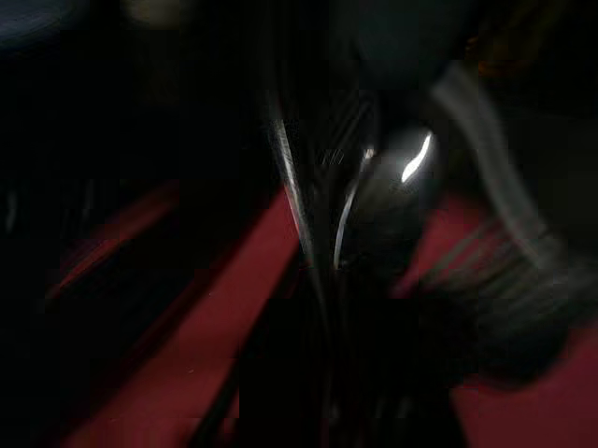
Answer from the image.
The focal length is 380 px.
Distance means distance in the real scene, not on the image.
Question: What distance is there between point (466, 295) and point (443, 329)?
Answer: 0.018 m

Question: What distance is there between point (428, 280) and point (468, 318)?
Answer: 0.017 m

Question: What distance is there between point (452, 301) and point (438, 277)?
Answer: 0.009 m

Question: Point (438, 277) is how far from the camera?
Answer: 0.131 m

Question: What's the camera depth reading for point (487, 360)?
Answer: 0.115 m

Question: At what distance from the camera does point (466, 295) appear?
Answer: 0.130 m

